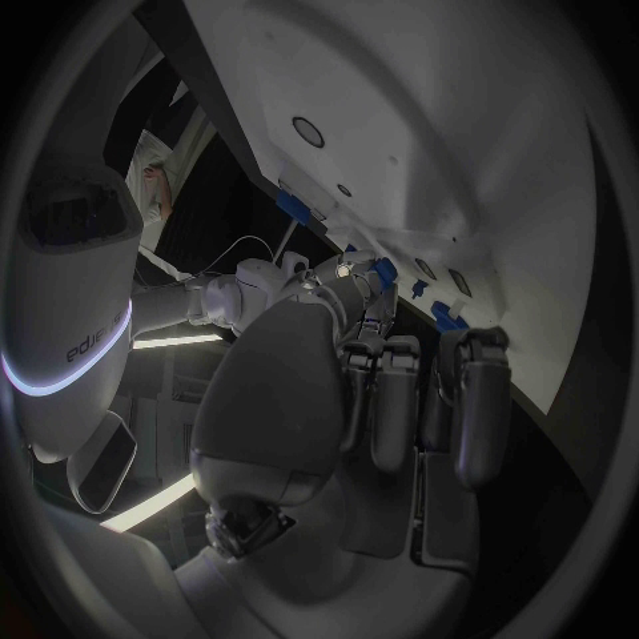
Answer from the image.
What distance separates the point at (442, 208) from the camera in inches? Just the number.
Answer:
2.5
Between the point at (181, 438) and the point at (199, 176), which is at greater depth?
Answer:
point at (181, 438)
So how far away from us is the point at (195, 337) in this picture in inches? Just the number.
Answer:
71.1
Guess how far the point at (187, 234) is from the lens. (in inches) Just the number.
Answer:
40.7
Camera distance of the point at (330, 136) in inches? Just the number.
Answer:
3.0
